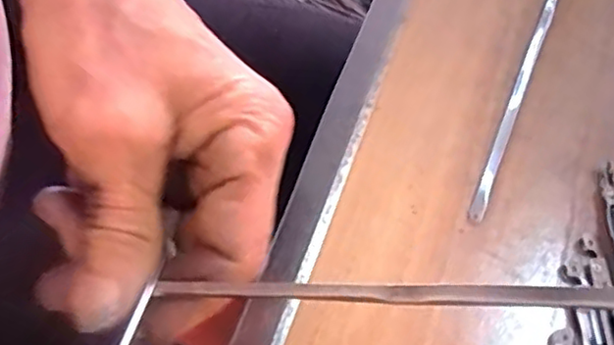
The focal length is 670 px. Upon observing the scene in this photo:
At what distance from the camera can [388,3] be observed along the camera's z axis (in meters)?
0.28

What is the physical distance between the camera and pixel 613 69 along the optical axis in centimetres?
25.2

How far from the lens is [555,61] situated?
0.26 meters

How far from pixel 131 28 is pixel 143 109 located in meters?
0.02

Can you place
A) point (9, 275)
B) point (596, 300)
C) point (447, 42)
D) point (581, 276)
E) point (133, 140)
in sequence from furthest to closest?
point (9, 275)
point (447, 42)
point (581, 276)
point (133, 140)
point (596, 300)

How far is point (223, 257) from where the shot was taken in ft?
0.64

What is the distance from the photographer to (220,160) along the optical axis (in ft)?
0.63

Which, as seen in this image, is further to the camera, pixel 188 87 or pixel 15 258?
pixel 15 258

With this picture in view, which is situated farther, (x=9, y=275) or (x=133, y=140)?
(x=9, y=275)

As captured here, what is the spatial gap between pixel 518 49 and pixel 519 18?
15 mm

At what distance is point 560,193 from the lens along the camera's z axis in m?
0.24

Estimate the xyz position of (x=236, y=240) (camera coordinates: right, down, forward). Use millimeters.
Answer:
(-20, 19, 194)

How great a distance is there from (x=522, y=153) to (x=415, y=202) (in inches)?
1.87

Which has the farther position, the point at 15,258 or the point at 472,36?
the point at 15,258

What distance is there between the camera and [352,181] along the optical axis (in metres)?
0.25

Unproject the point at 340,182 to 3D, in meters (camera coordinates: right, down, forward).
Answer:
(0.013, 0.004, 0.246)

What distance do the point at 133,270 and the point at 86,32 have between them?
6.8 centimetres

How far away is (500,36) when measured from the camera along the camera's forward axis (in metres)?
0.26

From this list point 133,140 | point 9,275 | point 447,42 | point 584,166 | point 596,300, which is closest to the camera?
point 596,300

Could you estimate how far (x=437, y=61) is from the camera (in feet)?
0.86

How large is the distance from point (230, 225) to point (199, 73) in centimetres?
4.5

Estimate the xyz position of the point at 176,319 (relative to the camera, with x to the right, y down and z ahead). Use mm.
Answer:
(-37, 41, 196)

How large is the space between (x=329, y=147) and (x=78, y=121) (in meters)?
0.10
